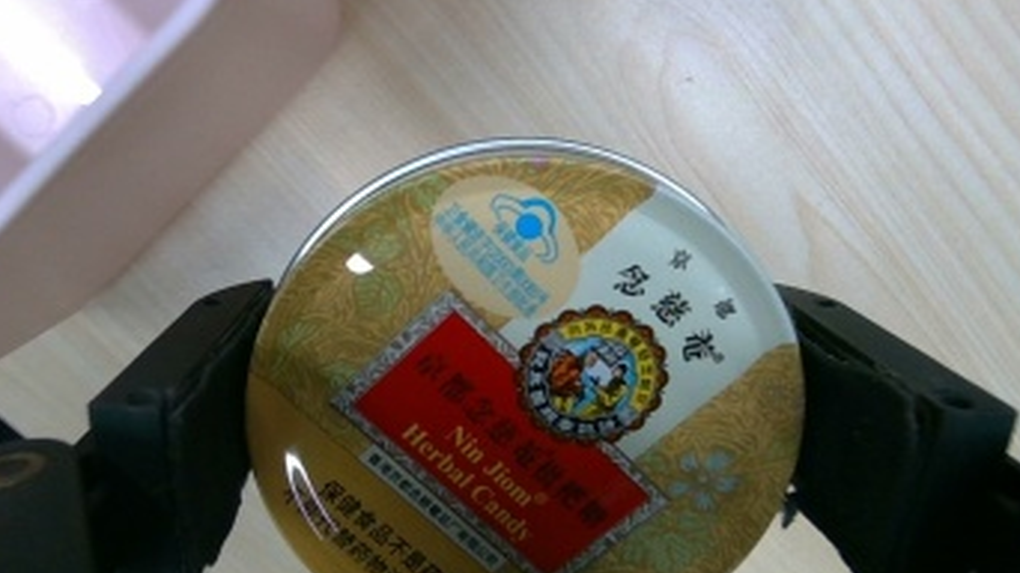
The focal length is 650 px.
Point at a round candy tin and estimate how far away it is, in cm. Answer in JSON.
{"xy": [526, 374], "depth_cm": 6.7}
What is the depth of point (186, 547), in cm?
6.4
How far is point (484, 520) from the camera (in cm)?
7.1
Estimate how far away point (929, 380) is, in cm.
6.3
